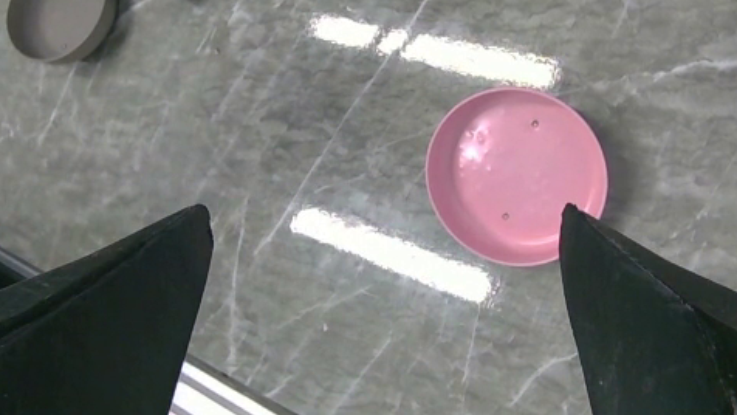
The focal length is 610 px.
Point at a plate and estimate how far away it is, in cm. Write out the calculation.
Pixel: (513, 155)
Endpoints: (455, 236), (574, 112)
Size in pixels = sqrt((574 - 455)**2 + (236 - 112)**2) = 172 px
Actual size ~ 10.9 cm
Depth = focal length * actual size / size in pixels = 610 * 10.9 / 172 = 38.7 cm
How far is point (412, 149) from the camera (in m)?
0.435
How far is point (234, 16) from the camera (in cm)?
51.1
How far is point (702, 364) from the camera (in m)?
0.076
